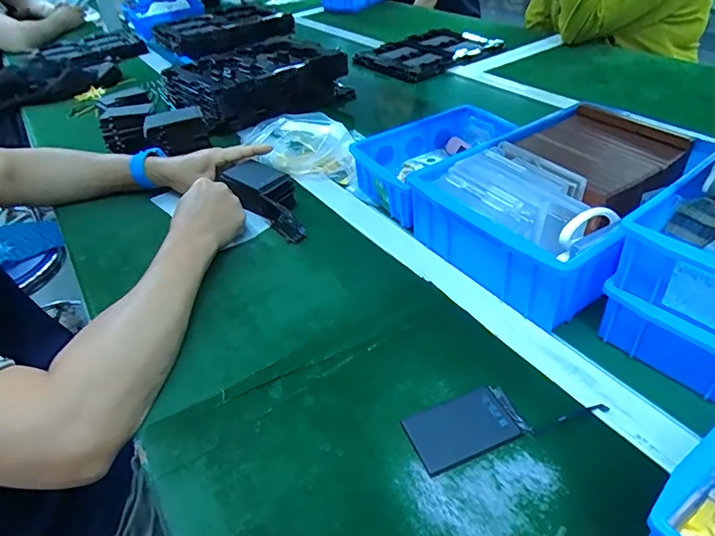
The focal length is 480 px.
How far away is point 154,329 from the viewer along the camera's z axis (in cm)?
41.3

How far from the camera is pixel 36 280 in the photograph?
4.006ft

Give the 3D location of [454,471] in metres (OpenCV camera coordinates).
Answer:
(0.068, 0.144, 0.339)

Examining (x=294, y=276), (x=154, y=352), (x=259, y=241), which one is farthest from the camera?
(x=259, y=241)

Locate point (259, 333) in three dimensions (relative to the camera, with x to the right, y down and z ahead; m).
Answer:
(-0.094, 0.063, 0.463)

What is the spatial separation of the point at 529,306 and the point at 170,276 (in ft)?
1.085

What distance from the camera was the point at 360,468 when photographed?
0.345m

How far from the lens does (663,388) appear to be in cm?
39.8

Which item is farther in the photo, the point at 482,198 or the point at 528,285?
the point at 482,198

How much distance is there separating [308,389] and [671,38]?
1.213 metres

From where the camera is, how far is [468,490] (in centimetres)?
32.8

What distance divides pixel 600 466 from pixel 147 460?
1.084 ft

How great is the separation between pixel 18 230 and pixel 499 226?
1356mm

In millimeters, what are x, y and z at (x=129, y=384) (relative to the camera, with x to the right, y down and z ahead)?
(-180, 92, 380)

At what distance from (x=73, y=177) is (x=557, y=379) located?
0.663 metres

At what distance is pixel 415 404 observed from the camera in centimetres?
38.4

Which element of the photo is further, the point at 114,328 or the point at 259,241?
the point at 259,241

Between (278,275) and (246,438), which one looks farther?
(278,275)

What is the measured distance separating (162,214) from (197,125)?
0.166 meters

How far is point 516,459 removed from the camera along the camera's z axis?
342 millimetres

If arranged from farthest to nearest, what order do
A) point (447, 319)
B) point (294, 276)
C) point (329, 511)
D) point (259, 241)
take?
point (259, 241) → point (294, 276) → point (447, 319) → point (329, 511)

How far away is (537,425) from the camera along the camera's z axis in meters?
0.358

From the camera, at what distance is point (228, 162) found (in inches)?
25.72
